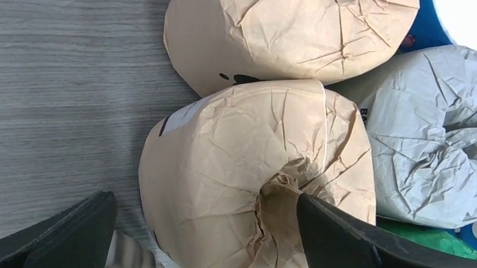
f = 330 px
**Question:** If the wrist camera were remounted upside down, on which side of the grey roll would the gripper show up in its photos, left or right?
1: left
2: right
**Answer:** 2

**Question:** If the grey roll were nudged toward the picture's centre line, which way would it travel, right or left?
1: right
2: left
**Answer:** 2

